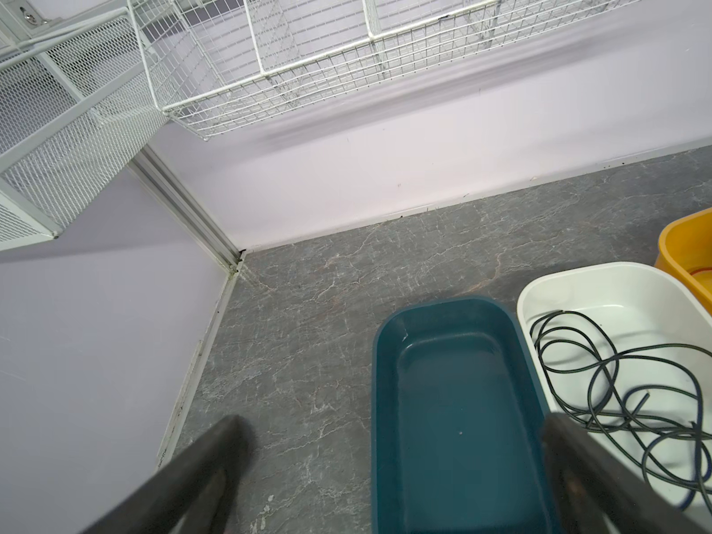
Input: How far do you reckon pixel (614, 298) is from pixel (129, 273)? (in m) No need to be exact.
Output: Somewhere around 0.69 meters.
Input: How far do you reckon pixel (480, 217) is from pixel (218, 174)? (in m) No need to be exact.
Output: Somewhere around 0.48 meters.
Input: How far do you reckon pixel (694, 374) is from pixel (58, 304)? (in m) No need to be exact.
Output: Somewhere around 0.72 meters.
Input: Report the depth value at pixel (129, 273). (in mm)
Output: 511 millimeters.
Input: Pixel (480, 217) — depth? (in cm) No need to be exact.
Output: Somewhere near 51 centimeters.
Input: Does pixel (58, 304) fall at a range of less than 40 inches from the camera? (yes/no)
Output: yes
